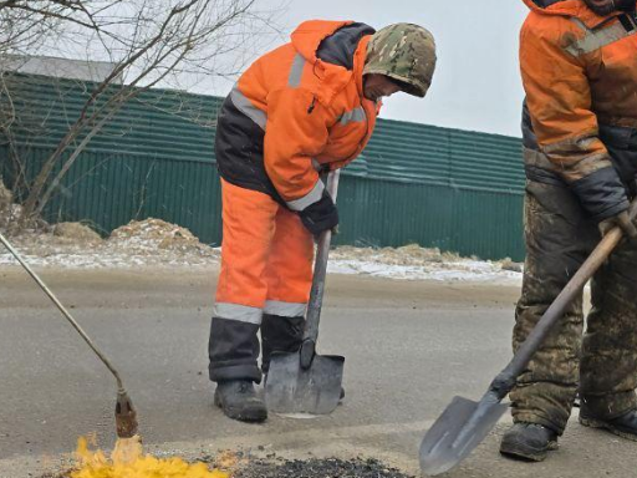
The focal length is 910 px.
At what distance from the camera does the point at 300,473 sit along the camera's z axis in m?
3.12

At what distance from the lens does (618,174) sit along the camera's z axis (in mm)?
3915

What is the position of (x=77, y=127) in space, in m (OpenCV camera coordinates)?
(-3.42, -1.58, 12.61)

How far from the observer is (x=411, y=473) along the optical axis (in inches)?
132

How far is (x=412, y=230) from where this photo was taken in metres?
17.0

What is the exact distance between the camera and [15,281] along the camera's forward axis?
8.22m

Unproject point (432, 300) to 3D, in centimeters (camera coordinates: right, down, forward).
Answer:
(122, 65, 998)

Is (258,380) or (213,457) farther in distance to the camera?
(258,380)

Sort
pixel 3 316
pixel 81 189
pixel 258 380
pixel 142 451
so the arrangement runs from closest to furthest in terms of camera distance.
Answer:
pixel 142 451 → pixel 258 380 → pixel 3 316 → pixel 81 189

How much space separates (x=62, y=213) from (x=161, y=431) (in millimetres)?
10157

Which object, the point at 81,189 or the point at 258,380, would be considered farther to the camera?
the point at 81,189

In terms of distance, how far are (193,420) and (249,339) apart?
0.42 metres

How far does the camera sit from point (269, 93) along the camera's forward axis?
4.01 metres

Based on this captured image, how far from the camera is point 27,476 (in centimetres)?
295

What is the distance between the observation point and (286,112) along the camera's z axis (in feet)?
12.8

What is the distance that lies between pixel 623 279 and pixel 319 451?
5.09ft

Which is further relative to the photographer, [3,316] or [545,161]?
[3,316]

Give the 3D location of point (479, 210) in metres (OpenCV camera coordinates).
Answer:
(3.14, -0.56, 17.98)

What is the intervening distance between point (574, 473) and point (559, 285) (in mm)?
752

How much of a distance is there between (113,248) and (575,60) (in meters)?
9.52

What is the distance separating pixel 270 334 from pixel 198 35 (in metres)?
8.61

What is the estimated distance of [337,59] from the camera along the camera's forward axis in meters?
3.98

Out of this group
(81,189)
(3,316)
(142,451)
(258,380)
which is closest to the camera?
(142,451)
